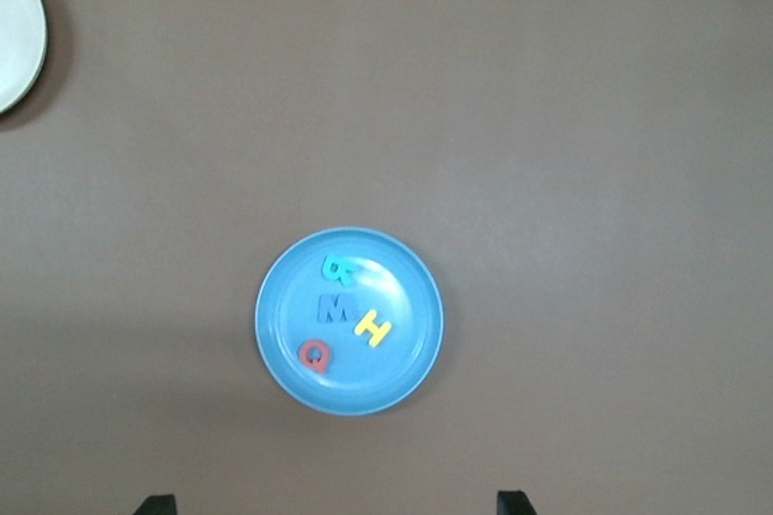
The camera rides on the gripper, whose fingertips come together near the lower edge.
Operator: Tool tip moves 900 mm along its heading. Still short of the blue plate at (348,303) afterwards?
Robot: No.
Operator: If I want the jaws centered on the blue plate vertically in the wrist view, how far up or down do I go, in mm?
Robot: 9 up
